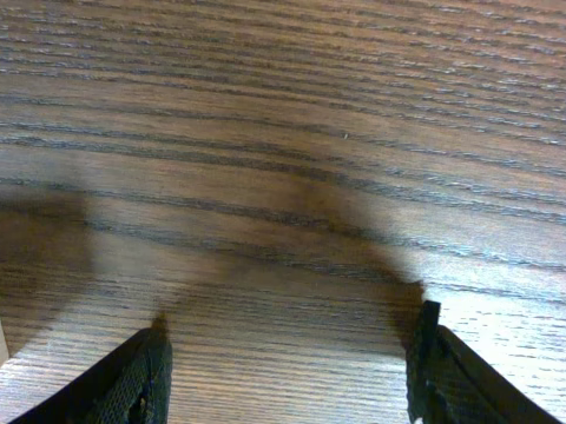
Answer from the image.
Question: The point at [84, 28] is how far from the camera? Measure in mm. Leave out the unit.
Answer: 74

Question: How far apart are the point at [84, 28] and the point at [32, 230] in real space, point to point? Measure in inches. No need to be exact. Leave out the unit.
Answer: 2

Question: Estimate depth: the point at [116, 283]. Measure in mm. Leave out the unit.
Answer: 91

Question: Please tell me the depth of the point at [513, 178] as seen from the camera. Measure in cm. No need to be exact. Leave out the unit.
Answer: 9

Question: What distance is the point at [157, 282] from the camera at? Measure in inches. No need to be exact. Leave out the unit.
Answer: 4

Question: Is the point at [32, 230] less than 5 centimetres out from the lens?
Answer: no

